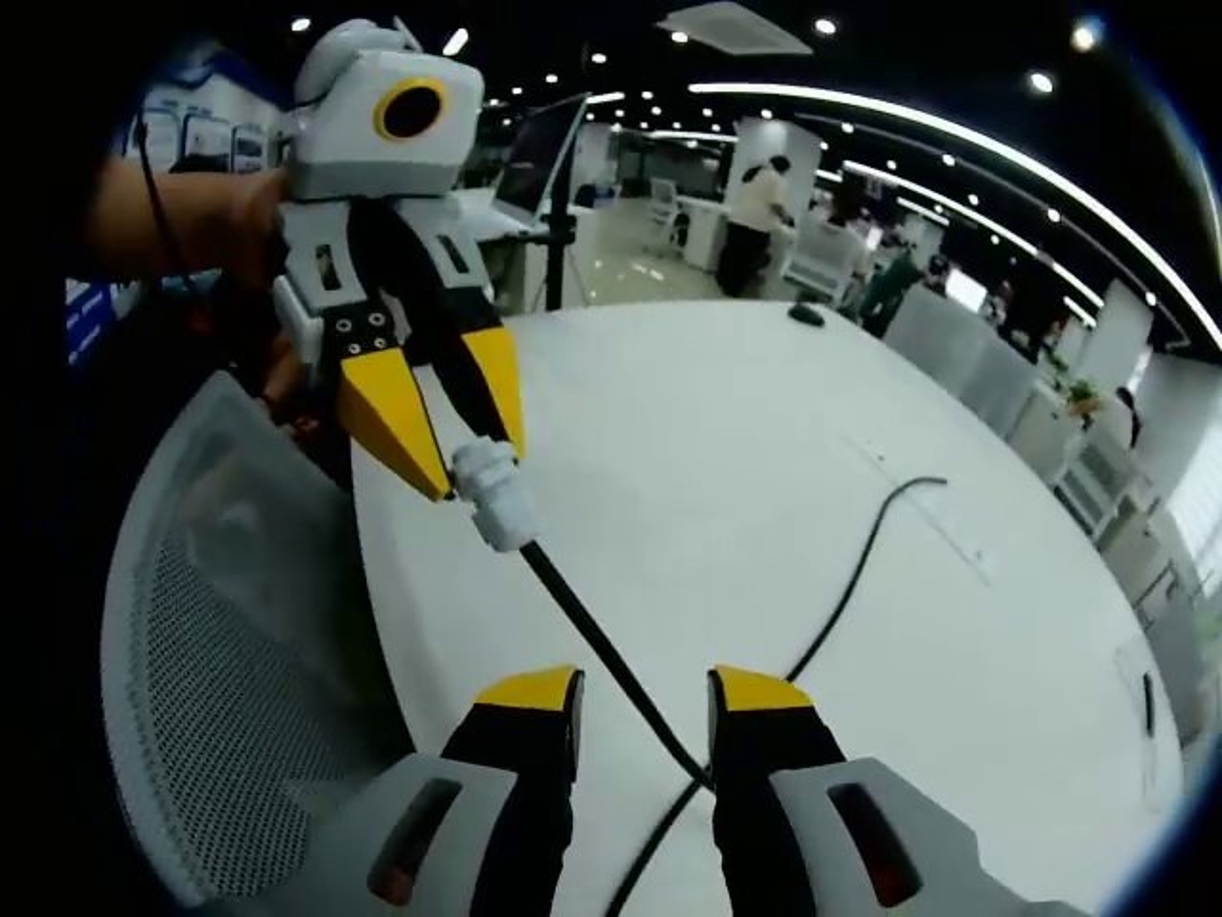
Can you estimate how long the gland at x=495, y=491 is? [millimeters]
34
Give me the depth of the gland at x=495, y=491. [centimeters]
11.3
